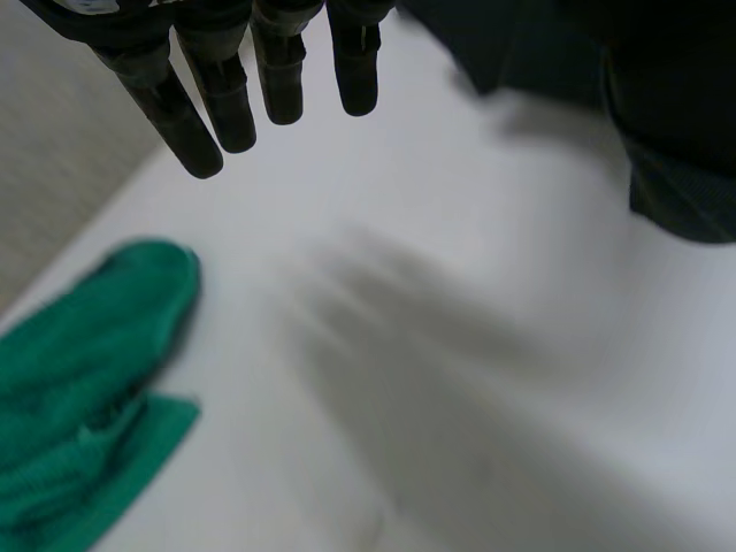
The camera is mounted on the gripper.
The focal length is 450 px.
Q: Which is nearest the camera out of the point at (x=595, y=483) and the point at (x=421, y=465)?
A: point at (x=595, y=483)
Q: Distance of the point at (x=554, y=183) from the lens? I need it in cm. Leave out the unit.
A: 24.6
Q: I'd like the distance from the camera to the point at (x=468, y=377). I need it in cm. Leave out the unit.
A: 21.5
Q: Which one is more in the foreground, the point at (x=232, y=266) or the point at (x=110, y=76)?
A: point at (x=232, y=266)
